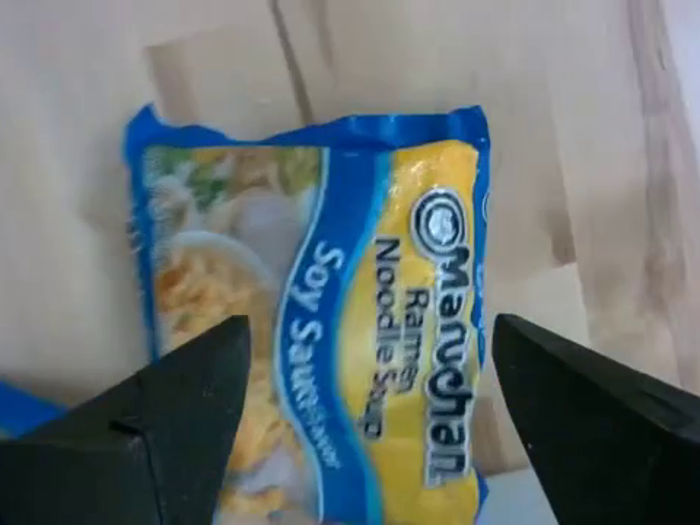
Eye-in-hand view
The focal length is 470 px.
camera depth of point (x=222, y=355) (centimetres): 8.5
farther of point (x=75, y=490) and point (x=276, y=110): point (x=276, y=110)
depth reading for the blue Soy Sauce packet located at (x=311, y=305) (centimetres): 14.1
distance camera to point (x=449, y=419) (centimetres): 15.5
